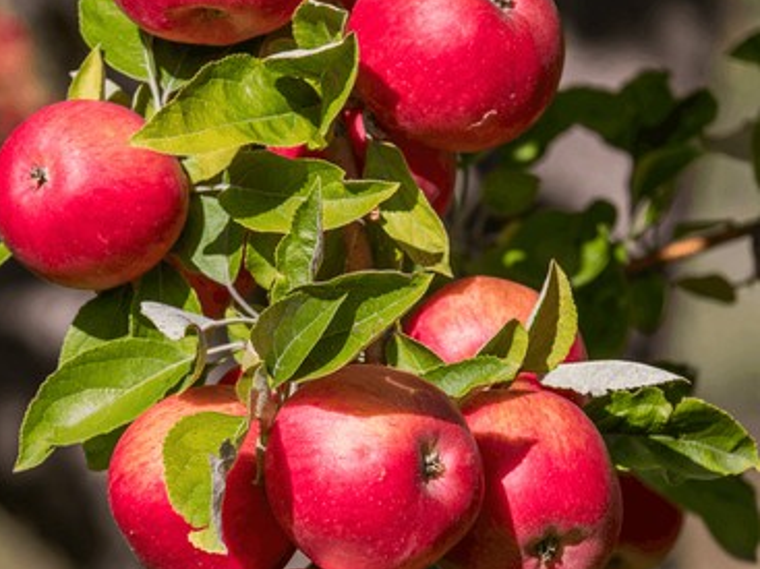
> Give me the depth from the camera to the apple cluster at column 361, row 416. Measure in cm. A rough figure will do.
74
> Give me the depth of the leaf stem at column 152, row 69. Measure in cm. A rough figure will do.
84
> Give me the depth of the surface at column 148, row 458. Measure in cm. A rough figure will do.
77
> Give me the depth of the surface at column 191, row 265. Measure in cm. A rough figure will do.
82
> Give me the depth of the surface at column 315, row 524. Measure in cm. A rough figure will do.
74
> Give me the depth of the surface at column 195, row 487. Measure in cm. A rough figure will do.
74
